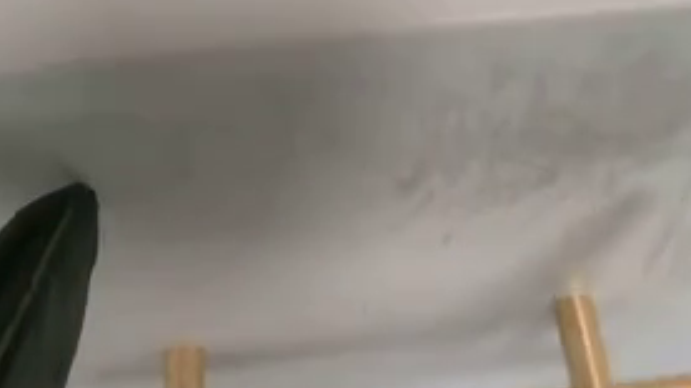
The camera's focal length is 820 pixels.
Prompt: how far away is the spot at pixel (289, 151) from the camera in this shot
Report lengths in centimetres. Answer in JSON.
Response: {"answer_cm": 15.4}

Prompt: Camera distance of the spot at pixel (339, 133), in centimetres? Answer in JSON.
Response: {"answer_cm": 15.1}

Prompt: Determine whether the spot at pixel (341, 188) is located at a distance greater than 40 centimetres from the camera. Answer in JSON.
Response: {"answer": false}

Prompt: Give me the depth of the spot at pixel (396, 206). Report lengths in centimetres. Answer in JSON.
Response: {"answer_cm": 17.3}

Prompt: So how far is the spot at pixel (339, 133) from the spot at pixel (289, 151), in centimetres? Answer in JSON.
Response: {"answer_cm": 1.0}

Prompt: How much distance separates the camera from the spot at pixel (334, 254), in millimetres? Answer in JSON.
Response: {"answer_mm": 185}

